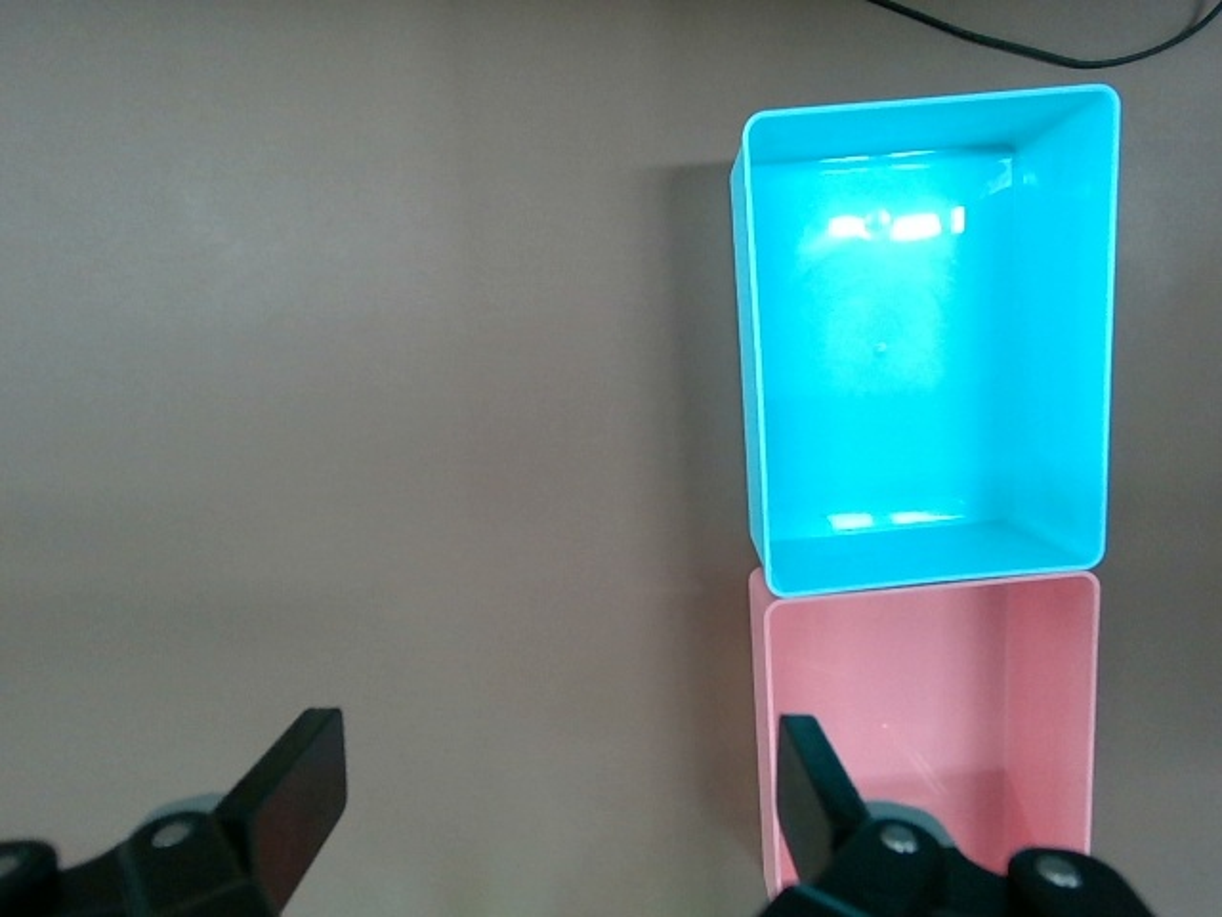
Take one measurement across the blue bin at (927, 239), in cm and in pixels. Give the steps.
Actual size ≈ 31.7 cm
Opposite edges: (922, 101), (949, 579)
Size in pixels = √((949 − 922)² + (579 − 101)²) = 479 px
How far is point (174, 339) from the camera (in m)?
0.570
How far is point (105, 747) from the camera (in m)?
0.623
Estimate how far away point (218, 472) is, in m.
0.588
